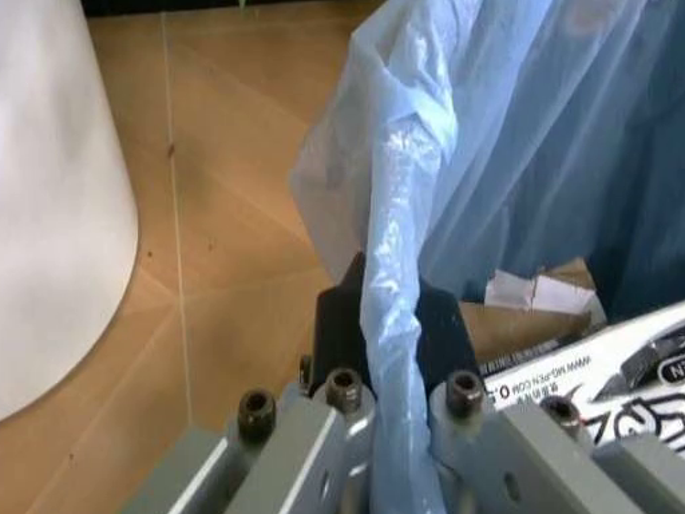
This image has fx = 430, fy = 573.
pixel 384,87 depth estimate: 10.8 cm
depth at pixel 317,446: 7.5 cm
far object pixel 35,82 vs pixel 546,54: pixel 35,82
